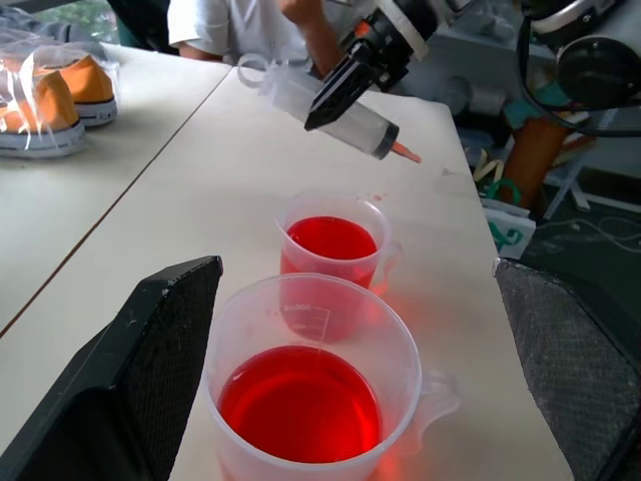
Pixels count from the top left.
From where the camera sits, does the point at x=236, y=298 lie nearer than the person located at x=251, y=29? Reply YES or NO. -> YES.
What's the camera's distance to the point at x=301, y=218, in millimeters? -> 297 millimeters.
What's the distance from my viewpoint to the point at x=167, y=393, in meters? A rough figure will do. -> 0.07 meters.
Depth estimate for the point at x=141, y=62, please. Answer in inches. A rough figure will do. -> 26 inches.
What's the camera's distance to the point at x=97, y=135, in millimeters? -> 460 millimeters.
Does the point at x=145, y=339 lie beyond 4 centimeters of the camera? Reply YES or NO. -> YES.
